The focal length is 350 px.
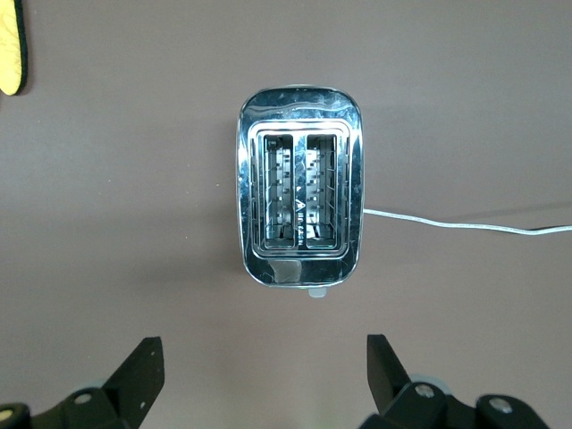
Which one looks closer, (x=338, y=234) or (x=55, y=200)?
(x=338, y=234)

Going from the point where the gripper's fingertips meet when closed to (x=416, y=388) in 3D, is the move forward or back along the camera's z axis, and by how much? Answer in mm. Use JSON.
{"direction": "back", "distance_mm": 60}

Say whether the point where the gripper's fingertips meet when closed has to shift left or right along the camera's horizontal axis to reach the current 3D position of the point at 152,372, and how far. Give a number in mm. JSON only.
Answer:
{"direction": "left", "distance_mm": 46}

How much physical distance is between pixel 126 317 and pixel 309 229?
40.0cm

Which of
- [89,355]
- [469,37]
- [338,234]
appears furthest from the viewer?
[89,355]

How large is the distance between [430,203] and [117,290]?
1.926ft

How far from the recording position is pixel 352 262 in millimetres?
442

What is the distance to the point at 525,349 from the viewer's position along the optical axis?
64.2 cm

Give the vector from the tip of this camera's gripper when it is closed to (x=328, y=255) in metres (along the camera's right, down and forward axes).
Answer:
(0.062, -0.010, 0.275)

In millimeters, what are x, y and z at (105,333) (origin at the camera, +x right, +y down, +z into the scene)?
(-348, 224, 652)

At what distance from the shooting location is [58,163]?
0.598m

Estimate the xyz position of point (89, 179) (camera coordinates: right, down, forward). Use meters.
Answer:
(-0.347, -0.064, 0.602)

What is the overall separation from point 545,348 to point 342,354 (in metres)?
0.379

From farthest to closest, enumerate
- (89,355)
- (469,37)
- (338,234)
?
(89,355), (469,37), (338,234)

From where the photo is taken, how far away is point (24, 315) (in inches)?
25.45

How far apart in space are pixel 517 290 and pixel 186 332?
2.017ft

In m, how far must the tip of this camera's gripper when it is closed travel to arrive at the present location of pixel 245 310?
0.495

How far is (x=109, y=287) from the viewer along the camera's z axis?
25.03 inches

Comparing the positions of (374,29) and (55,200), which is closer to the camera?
(374,29)

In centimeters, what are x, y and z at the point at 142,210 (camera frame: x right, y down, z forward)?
(-25.8, -0.9, 61.1)

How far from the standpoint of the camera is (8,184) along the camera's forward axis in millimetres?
603

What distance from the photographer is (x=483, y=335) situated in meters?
0.639

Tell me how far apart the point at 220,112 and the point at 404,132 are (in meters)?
0.313

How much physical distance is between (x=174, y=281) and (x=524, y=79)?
694 millimetres

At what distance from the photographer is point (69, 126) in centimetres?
58.9

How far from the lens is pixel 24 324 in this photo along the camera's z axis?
650 millimetres

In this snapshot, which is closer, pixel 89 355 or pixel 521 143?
pixel 521 143
